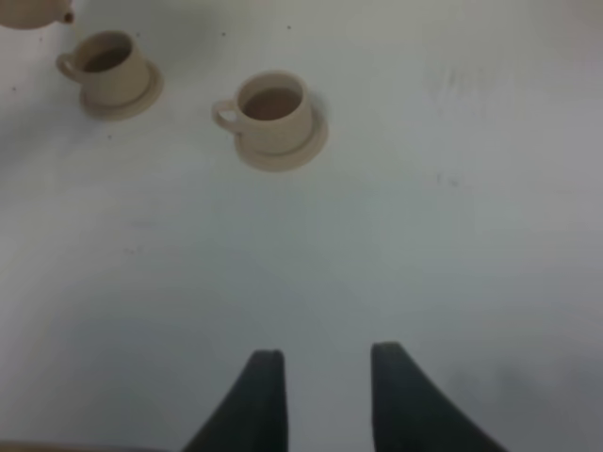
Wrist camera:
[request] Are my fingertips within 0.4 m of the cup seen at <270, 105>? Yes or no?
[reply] Yes
